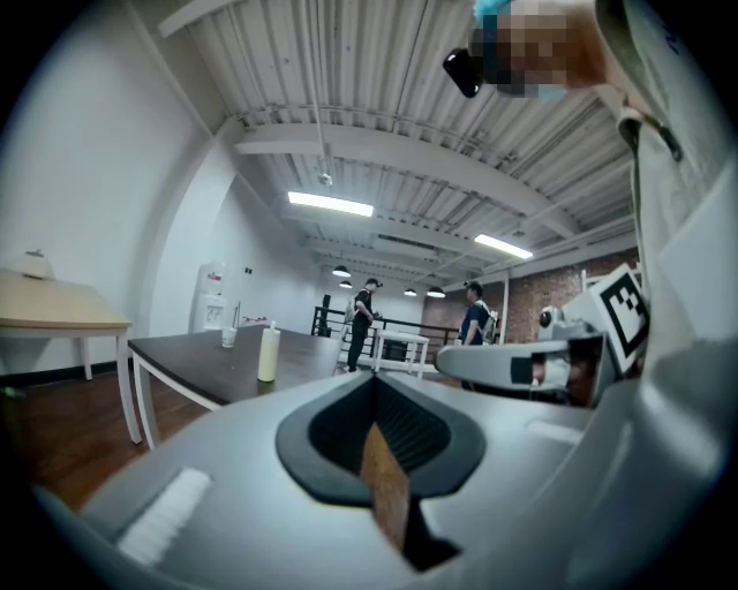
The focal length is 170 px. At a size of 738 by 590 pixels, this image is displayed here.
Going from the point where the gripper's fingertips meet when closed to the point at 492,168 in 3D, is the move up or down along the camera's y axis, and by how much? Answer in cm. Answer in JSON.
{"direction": "up", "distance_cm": 148.4}

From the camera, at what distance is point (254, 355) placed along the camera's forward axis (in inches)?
27.18

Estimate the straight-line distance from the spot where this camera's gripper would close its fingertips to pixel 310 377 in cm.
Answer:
65.9

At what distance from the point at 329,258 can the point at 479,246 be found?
4099 millimetres

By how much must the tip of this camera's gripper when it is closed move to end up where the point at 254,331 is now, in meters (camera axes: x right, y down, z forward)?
(-0.871, 0.272, 1.017)

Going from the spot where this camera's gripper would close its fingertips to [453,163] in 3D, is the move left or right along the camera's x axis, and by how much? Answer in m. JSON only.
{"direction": "right", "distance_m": 0.912}

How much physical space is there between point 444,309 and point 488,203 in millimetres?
3451

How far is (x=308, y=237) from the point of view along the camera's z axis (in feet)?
16.01

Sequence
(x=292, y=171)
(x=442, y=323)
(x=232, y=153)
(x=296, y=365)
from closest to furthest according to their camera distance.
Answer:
1. (x=296, y=365)
2. (x=232, y=153)
3. (x=292, y=171)
4. (x=442, y=323)

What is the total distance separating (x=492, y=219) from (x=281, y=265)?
15.004 ft

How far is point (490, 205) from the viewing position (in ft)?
7.40

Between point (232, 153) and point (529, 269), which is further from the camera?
point (529, 269)

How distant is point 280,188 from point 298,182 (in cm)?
47.2

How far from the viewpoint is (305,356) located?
0.88m

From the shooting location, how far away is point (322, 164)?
2120 mm

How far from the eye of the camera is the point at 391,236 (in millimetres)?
3709

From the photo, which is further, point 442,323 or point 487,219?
point 442,323

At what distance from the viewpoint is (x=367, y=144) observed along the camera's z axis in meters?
1.47

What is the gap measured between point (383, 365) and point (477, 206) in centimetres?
327.9

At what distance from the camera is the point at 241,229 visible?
7.583ft

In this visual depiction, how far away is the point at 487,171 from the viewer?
1.58 metres

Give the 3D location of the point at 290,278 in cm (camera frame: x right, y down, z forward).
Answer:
(-221.5, -26.1, 451.5)

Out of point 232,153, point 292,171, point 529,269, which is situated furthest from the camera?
point 529,269

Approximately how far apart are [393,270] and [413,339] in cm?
282.2

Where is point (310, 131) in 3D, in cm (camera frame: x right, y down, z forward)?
(-63.4, -166.3, 141.7)

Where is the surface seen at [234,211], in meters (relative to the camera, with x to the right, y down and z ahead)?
(-2.001, -1.128, 2.048)

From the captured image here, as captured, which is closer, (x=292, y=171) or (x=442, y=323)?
(x=292, y=171)
